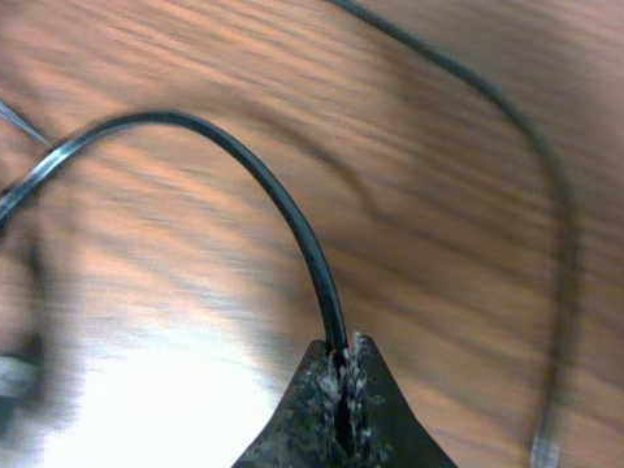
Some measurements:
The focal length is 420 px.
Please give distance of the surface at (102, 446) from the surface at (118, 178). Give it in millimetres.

Looks like 89mm.

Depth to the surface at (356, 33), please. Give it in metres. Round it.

The surface at (356, 33) sits about 0.16m away.

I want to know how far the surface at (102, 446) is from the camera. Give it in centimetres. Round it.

Maybe 14cm.

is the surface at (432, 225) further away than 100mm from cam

Yep.

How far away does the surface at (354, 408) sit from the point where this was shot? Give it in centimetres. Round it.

The surface at (354, 408) sits about 7cm away.

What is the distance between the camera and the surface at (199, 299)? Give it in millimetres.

Depth: 145mm.

